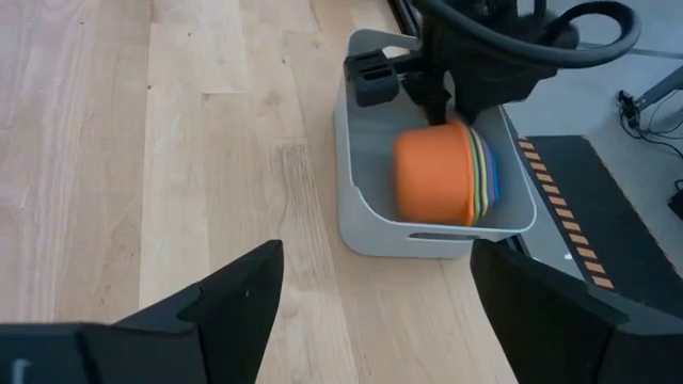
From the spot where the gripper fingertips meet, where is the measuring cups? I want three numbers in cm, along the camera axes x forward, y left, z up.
[14.9, -5.7, 3.2]

